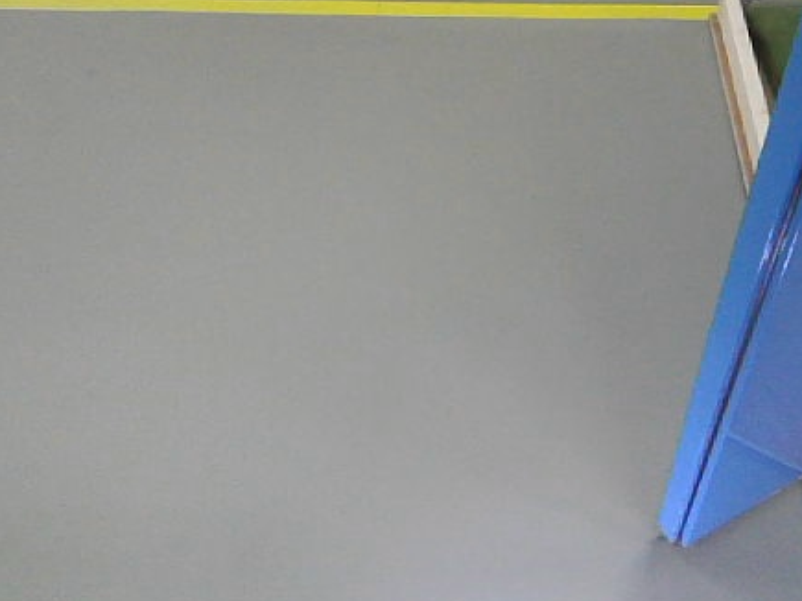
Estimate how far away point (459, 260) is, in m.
1.644
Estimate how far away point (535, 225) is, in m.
1.695
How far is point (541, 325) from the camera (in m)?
1.543
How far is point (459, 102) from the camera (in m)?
1.922
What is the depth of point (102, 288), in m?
1.635
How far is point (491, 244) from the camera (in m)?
1.664
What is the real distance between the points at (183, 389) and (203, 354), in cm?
6.6
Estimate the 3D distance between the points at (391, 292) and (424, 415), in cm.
25.1
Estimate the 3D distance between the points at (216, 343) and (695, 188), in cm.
92.2
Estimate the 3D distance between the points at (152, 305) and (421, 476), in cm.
60.5
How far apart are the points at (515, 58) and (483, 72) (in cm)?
9.7
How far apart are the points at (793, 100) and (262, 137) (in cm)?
139.4
